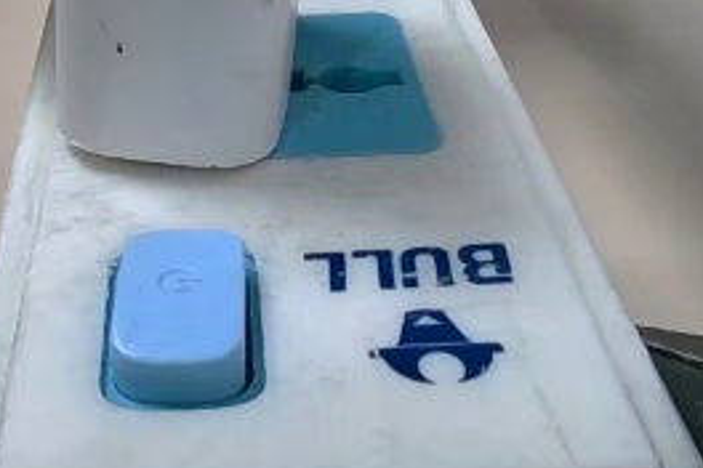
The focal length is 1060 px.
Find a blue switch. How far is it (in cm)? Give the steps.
Location: (179, 347)
Endpoints: (110, 317), (246, 317)
Size in pixels = 246 - 110 = 136 px
Actual size ≈ 1.0 cm
Distance = focal length · actual size / size in pixels = 1060 · 1.0 / 136 = 7.8 cm
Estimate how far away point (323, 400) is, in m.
0.078
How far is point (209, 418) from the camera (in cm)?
7.7
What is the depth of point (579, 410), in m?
0.076
